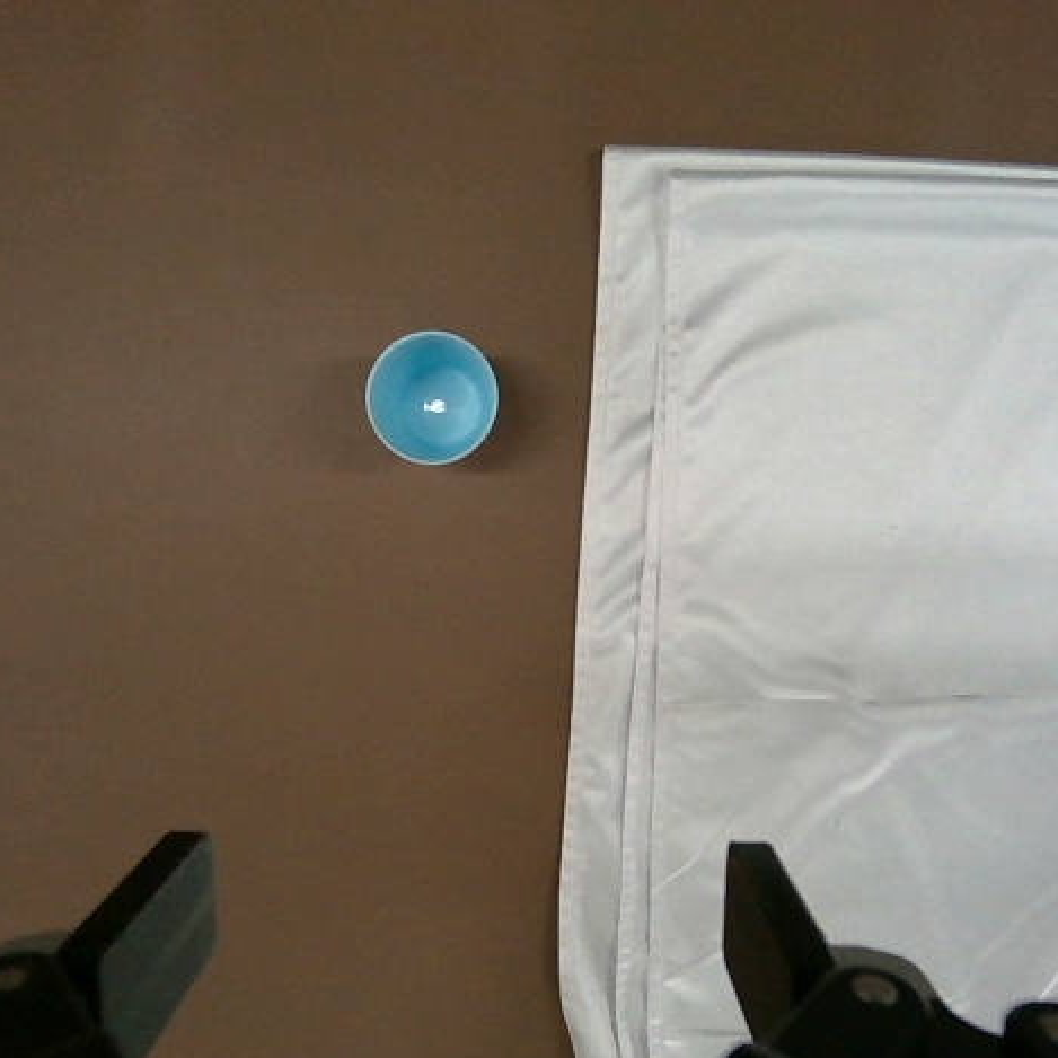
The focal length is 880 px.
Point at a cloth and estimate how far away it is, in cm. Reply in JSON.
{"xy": [907, 632], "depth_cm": 60.7}
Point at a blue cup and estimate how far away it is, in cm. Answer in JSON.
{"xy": [431, 395], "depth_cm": 58.5}
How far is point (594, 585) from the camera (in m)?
0.600
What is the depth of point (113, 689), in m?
0.601
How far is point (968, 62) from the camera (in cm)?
57.3
